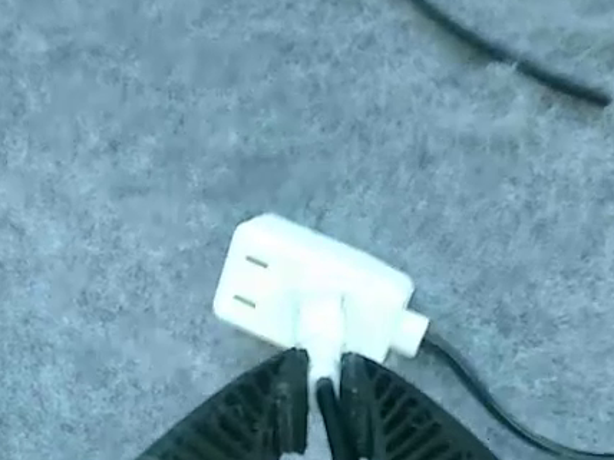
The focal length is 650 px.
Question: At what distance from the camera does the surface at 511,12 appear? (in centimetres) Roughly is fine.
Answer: About 16 cm.

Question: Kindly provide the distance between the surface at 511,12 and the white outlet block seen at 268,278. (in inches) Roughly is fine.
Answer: Best guess: 4 in.

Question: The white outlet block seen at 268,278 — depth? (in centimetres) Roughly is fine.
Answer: The white outlet block seen at 268,278 sits about 18 cm away.

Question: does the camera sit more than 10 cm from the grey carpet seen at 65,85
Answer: yes

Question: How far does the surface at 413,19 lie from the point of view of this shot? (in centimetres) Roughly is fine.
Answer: Looks like 17 cm.

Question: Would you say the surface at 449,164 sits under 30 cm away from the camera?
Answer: yes

